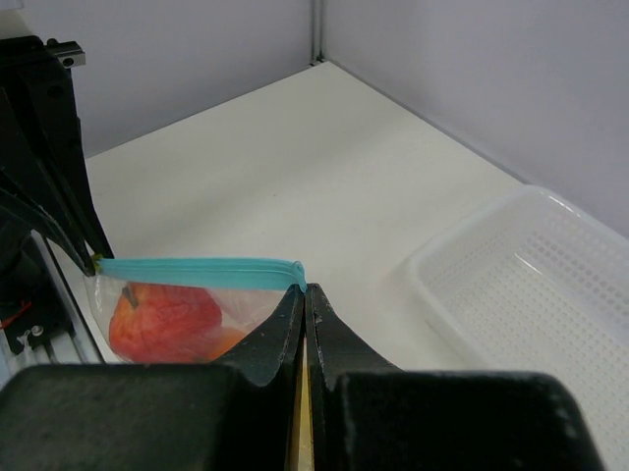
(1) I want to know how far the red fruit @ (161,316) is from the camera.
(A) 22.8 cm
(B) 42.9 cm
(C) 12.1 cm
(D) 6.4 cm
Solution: A
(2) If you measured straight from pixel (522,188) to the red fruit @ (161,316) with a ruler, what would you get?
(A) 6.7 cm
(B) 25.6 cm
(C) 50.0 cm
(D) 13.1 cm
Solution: C
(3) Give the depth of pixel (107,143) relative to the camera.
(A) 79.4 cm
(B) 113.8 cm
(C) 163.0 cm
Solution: A
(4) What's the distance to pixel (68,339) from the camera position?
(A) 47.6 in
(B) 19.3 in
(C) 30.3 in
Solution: B
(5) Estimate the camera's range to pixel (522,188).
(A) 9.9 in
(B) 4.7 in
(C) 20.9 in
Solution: C
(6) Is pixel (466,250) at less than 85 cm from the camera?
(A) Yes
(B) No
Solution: A
